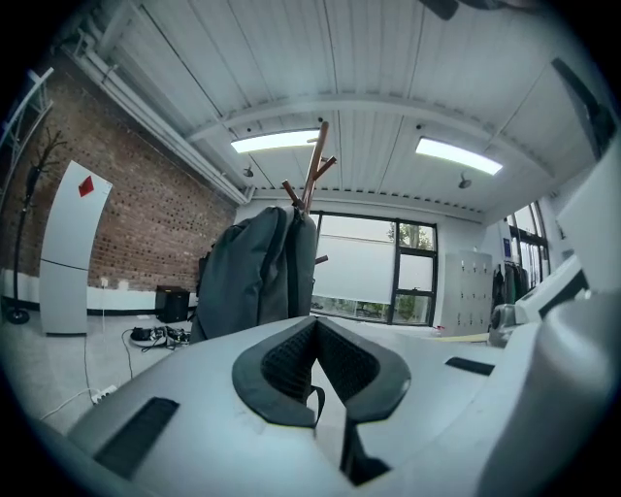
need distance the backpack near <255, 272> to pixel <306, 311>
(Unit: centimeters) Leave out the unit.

8.7

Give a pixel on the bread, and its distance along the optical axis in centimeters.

no bread in view

